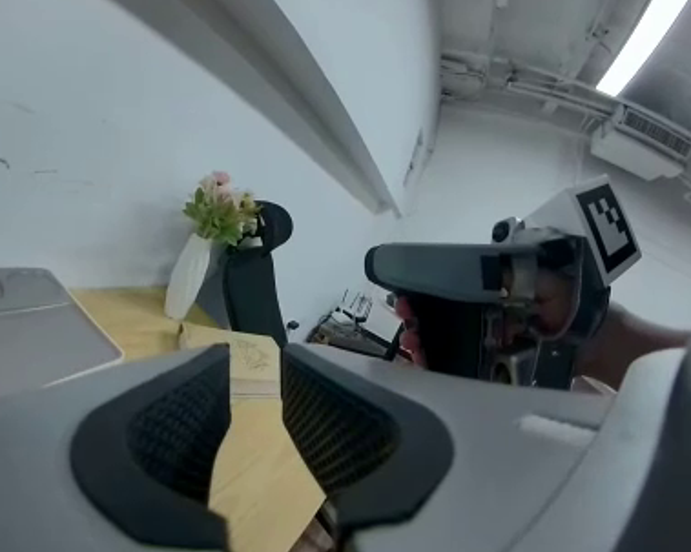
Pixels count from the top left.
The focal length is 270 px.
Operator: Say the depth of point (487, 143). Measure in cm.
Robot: 317.3 centimeters
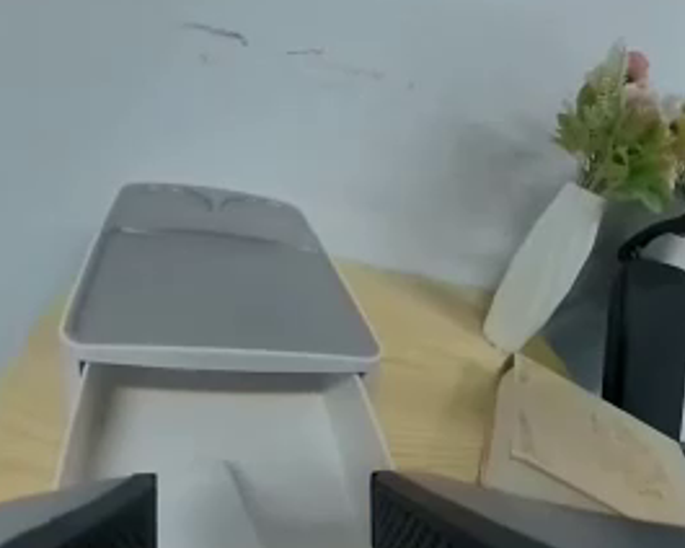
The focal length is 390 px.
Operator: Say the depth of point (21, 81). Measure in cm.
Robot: 37.7 centimeters
